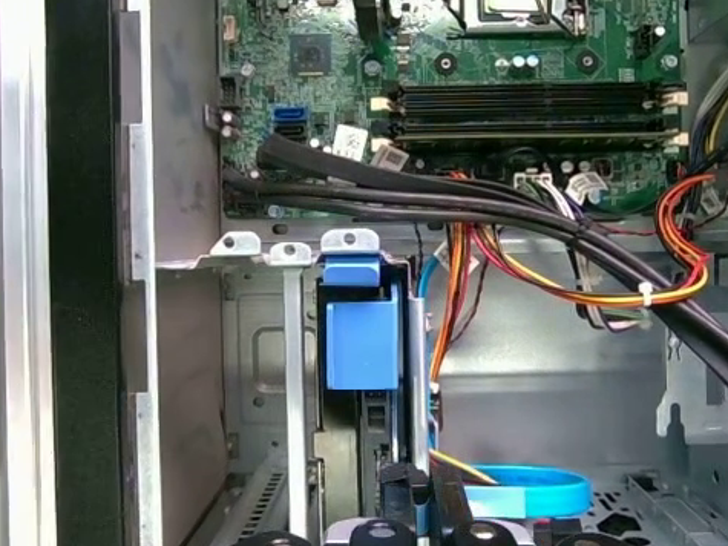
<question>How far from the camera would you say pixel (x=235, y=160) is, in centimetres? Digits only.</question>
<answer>32.1</answer>
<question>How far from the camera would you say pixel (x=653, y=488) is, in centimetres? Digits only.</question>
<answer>32.5</answer>
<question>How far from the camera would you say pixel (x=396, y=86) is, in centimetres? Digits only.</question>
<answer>30.3</answer>
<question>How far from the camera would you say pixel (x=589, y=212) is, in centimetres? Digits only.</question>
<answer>30.6</answer>
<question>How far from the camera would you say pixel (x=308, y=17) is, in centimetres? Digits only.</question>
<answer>31.7</answer>
